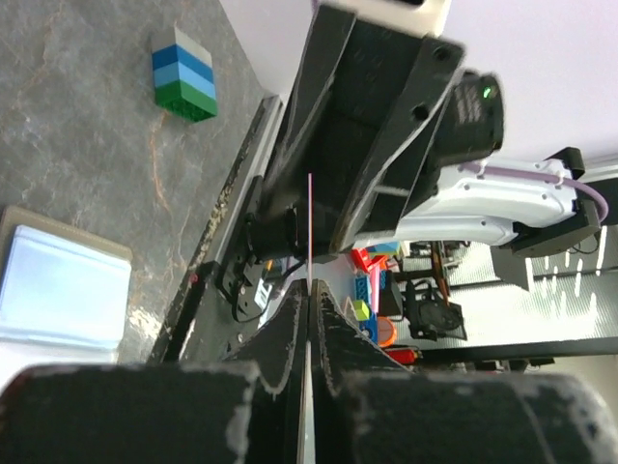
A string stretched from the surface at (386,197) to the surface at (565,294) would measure 4.591 m.
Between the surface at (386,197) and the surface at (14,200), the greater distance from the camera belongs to the surface at (14,200).
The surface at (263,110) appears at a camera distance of 0.676 m.
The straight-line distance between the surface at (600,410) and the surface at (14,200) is 0.330 m.
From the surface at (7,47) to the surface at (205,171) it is 0.226 m.
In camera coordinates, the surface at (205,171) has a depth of 0.490 m.
